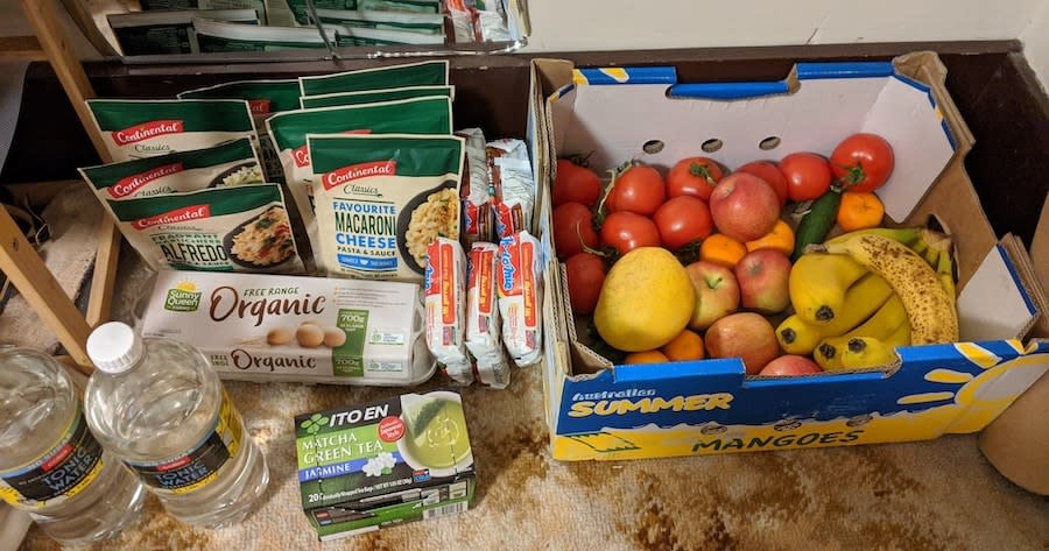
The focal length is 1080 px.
**Not the length, the width: how wide is the clear water bottle at pixel <173, 426> (inches)? Roughly is fine.**
4 inches

**Not the length, the width: how wide is the banana bunch (inches)? Roughly is fine.**
7 inches

**Not the length, the width: how wide is the favourite macaroni cheese packet at pixel <384, 202> (inches)? Roughly is fine.**
6 inches

**Not the length, the width: how wide is the ito en matcha green tea box at pixel <384, 463> (inches)? Roughly is fine.**
6 inches

**Roughly how far is the ito en matcha green tea box at pixel <384, 463> from the favourite macaroni cheese packet at pixel <384, 202> in the actual scene (inches)? Roughly is fine.**
10 inches

